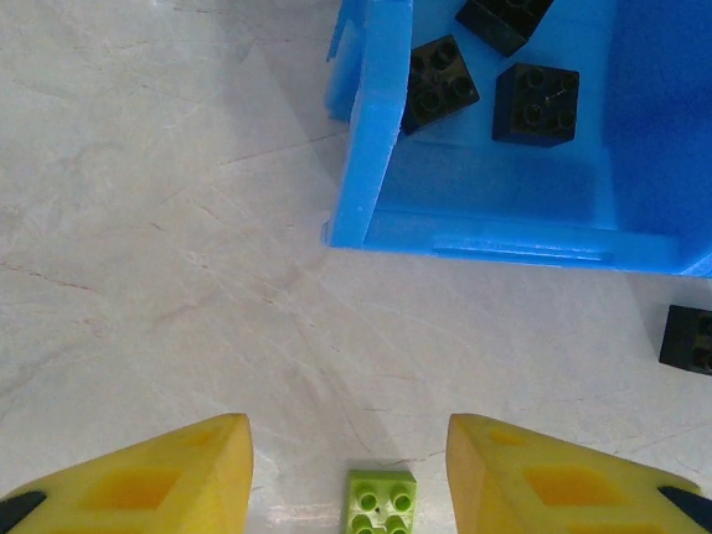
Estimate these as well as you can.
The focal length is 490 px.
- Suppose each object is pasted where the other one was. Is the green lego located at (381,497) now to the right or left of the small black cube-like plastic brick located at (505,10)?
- Right
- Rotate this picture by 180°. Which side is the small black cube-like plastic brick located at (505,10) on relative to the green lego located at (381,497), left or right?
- Left
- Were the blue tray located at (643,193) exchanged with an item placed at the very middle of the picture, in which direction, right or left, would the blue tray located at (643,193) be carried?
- Left
